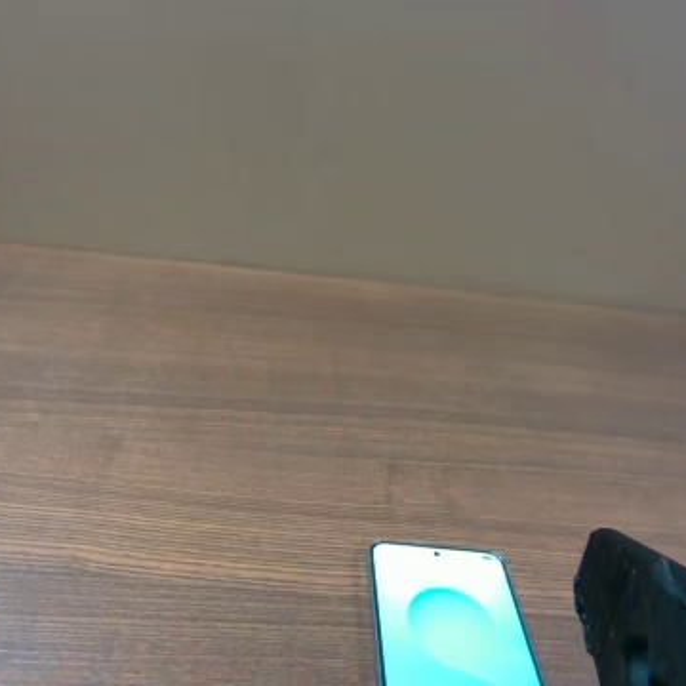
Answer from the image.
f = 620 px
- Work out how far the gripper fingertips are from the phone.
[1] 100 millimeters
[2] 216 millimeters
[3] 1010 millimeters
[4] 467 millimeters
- 2
